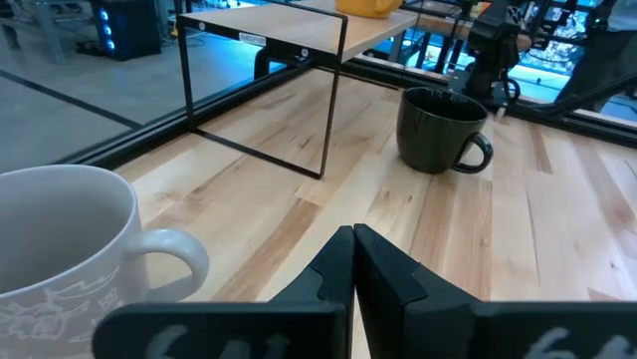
<question>In the photo, does the black mug at <437, 130> sit to the right or to the left of the fingertips?</question>
<answer>Right</answer>
<question>Imagine the robot picked up the black mug at <437, 130> and placed it at the grey-white mug at <60, 248>. Would it have moved the object closer to the camera or farther from the camera?</question>
<answer>Closer</answer>
<question>To bring the black mug at <437, 130> to the grey-white mug at <60, 248>, should the robot move it toward the left or the right side of the image?</question>
<answer>Left</answer>
